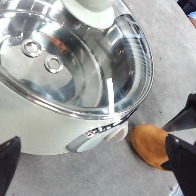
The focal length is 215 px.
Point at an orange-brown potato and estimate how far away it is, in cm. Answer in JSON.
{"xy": [149, 145], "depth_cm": 36.7}
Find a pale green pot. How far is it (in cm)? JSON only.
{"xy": [9, 122], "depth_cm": 20.9}
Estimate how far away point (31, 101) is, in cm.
18.1
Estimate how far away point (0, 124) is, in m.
0.216
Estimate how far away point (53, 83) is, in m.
0.328
